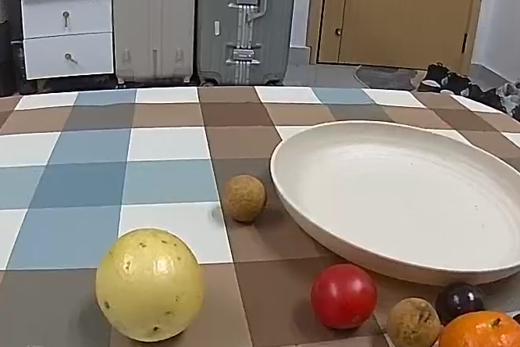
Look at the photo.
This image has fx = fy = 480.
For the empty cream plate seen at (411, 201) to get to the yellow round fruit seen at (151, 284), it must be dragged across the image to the left.
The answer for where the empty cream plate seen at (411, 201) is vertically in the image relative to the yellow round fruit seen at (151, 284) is up.
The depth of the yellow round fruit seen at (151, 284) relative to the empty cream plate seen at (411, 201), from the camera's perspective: closer.
